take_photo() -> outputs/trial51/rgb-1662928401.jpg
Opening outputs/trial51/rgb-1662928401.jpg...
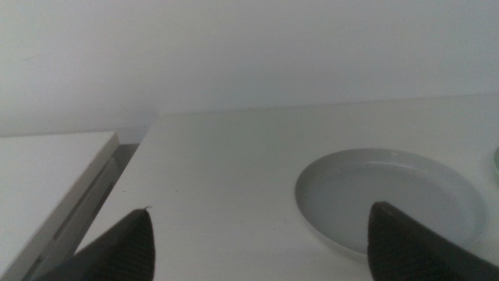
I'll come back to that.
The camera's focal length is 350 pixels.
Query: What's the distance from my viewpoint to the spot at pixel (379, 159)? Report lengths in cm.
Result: 44.0 centimeters
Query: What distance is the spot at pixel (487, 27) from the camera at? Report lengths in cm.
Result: 56.5 centimeters
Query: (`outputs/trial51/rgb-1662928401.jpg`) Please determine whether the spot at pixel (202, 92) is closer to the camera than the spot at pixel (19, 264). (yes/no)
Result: no
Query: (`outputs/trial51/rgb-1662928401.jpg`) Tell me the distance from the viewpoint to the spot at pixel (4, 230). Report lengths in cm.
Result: 39.1 centimeters
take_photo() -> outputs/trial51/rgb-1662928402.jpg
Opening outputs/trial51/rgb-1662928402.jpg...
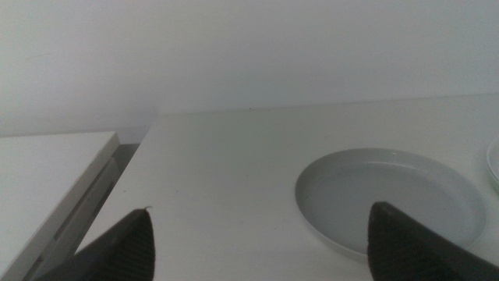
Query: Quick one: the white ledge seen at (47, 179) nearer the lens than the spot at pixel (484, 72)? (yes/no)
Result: yes
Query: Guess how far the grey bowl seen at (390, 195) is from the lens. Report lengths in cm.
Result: 38.6 centimeters
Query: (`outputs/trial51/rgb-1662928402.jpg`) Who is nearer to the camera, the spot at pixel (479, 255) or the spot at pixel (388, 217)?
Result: the spot at pixel (388, 217)
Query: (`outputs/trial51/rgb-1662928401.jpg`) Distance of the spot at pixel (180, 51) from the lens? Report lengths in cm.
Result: 59.1 centimeters
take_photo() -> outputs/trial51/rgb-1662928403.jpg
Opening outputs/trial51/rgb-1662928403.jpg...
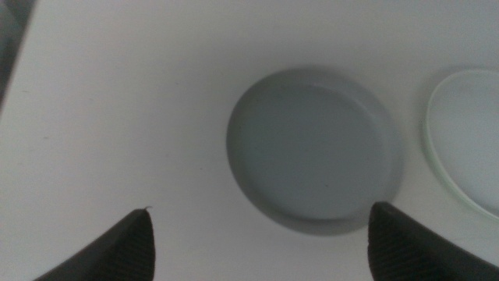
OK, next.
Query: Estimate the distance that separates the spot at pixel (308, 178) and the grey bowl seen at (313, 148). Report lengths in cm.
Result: 3.5 centimeters
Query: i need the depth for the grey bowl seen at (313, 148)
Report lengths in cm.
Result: 37.8 centimeters
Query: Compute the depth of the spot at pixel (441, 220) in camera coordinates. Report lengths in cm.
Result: 35.7 centimeters
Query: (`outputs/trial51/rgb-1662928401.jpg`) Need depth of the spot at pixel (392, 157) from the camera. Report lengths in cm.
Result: 43.5 centimeters
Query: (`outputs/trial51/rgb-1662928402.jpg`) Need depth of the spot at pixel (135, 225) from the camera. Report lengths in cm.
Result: 10.2 centimeters
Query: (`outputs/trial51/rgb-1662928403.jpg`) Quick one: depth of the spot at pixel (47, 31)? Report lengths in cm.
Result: 41.0 centimeters
